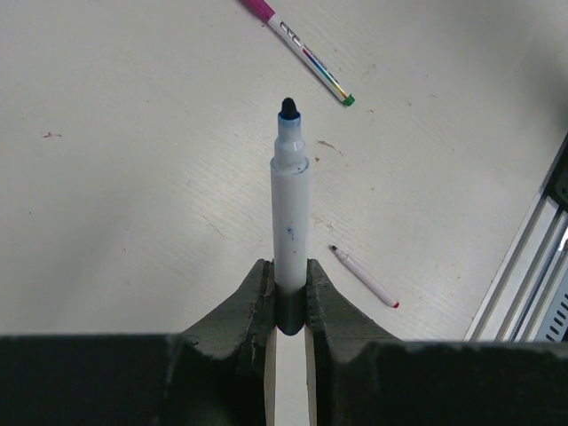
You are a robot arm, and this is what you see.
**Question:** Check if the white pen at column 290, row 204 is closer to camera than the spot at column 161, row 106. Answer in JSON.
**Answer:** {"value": true}

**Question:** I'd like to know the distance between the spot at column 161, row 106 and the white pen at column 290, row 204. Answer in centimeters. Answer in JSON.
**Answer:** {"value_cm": 23.7}

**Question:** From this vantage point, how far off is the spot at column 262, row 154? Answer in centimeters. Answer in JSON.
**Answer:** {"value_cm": 32.3}

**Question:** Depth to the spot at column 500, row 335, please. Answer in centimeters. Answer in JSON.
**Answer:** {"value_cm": 39.8}

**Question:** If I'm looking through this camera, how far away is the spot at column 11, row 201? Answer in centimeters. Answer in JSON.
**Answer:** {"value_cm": 27.2}

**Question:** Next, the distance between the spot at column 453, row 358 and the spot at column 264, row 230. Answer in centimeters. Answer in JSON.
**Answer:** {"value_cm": 29.3}

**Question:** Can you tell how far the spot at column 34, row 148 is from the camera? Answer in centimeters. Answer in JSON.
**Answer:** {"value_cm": 27.6}

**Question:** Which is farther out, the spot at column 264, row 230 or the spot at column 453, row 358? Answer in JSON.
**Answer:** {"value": "spot at column 264, row 230"}

